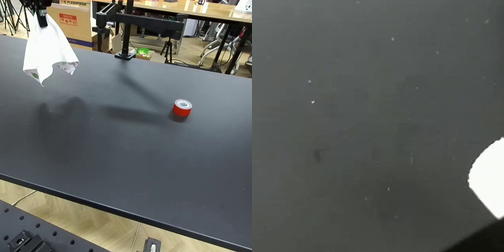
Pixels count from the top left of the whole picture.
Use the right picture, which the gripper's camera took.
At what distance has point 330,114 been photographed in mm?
406

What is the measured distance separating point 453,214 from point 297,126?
0.400 ft

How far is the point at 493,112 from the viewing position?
36.5 cm

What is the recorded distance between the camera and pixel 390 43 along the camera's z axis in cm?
37.4

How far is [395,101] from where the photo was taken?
0.386 metres

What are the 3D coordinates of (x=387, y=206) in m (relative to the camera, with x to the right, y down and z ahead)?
(0.008, 0.057, 0.415)

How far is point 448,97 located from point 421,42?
0.128ft

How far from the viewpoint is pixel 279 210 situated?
1.469 ft

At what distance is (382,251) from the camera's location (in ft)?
1.410

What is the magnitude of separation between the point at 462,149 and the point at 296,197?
0.425 ft

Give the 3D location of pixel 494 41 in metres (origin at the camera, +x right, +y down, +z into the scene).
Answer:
(0.071, -0.052, 0.349)

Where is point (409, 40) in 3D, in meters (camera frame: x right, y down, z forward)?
(0.020, -0.054, 0.369)

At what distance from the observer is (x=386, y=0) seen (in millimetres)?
365

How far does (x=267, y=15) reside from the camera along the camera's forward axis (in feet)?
1.305

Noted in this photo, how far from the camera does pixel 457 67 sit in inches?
14.29
